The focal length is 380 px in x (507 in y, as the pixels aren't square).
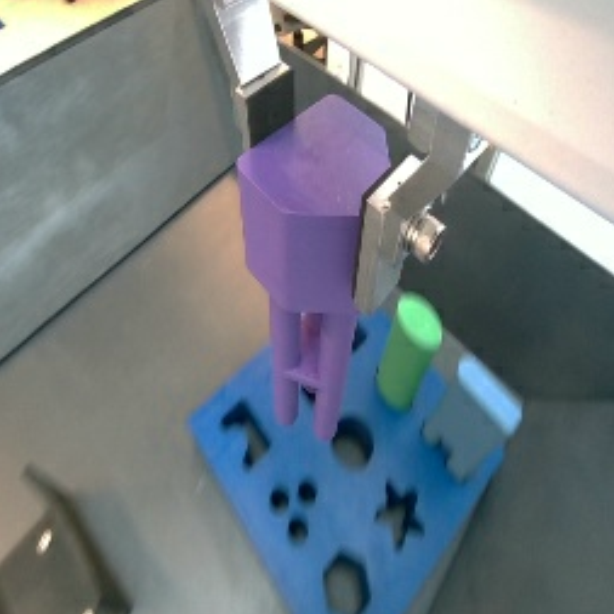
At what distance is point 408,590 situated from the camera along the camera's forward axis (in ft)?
1.070

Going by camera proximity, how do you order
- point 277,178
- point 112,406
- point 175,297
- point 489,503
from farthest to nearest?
point 175,297
point 112,406
point 489,503
point 277,178

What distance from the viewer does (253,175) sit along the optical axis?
0.453 ft

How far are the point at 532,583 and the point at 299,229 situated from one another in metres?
0.336

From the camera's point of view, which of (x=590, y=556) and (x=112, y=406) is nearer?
(x=590, y=556)

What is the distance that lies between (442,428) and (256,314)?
0.836 feet

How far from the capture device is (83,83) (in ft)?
1.623

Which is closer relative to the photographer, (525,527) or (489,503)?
(525,527)

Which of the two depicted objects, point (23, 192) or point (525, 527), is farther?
point (23, 192)

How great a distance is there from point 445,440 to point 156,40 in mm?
552

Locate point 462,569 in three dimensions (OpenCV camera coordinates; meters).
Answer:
(0.150, 0.191, 0.365)

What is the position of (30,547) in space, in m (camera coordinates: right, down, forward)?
(-0.274, 0.179, 0.367)

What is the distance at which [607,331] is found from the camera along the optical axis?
368mm

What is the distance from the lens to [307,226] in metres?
0.130

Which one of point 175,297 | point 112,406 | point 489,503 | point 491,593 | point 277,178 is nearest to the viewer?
point 277,178

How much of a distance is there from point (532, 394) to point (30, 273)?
2.054 ft

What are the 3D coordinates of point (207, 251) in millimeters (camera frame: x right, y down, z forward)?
(-143, -60, 541)

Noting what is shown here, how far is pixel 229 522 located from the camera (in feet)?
1.280

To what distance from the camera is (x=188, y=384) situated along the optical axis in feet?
1.489

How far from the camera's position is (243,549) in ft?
1.249

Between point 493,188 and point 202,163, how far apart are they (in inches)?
16.22

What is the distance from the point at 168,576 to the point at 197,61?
0.525 metres

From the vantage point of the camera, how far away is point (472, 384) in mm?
299
